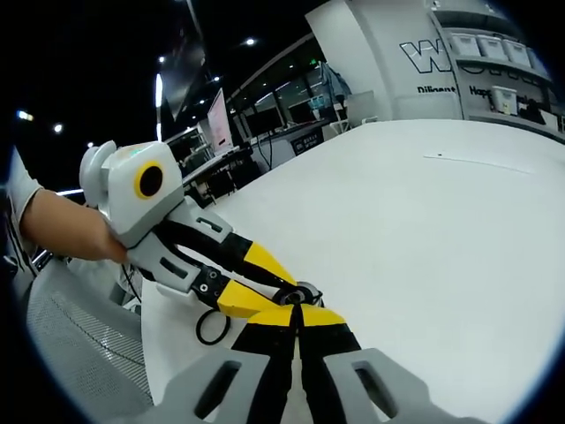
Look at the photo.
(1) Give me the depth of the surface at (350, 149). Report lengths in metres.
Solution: It's about 0.512 metres away.
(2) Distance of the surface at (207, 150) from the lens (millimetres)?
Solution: I'd estimate 3819 millimetres.
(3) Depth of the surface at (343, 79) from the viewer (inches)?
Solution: Approximately 72.8 inches.
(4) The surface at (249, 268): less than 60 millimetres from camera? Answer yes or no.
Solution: no
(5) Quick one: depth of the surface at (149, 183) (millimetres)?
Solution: 104 millimetres or so.
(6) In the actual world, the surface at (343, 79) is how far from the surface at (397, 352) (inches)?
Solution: Roughly 103.4 inches.
